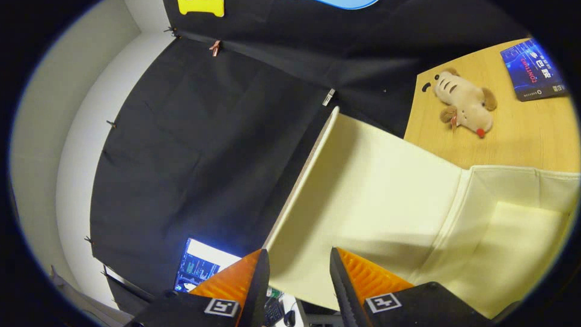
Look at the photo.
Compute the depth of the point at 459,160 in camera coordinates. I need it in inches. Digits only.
13.0
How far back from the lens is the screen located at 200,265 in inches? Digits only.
23.7
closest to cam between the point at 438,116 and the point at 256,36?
point at 438,116
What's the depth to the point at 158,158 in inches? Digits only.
33.9
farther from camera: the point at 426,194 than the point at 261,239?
No
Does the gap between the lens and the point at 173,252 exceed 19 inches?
Yes
